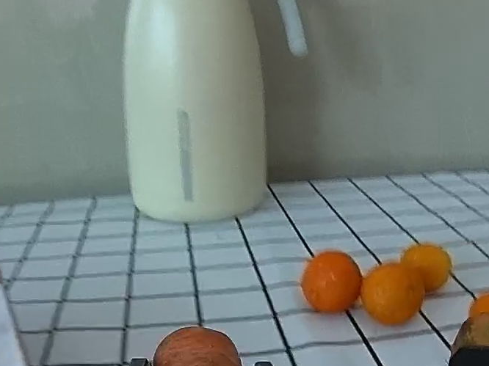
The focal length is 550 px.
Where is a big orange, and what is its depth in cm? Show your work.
Pixel: (392, 287)
Opposite edges: (392, 262), (392, 324)
Size in the image = 324 − 262 = 62 px
True size ≈ 3.8 cm
Distance = focal length × true size / size in the image = 550 × 3.8 / 62 = 33.7 cm
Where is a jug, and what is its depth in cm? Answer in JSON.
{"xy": [196, 144], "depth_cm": 47.5}
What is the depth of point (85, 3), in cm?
55.7
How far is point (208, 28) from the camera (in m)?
0.450
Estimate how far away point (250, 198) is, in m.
0.519
